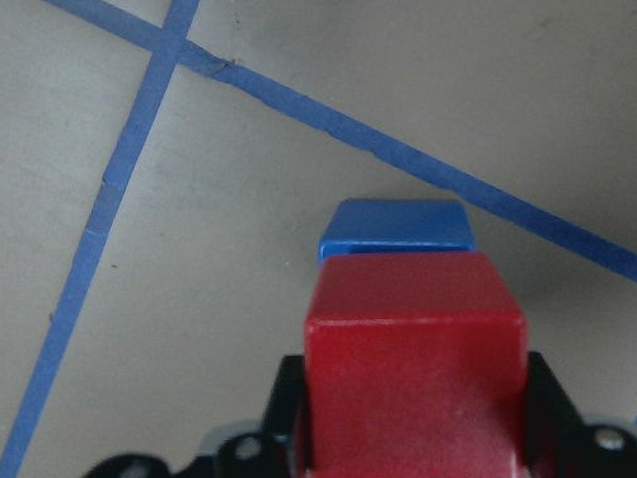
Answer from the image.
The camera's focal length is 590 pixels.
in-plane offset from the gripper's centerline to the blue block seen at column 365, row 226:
1.2 cm left / 3.5 cm up
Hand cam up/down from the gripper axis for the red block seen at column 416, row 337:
up
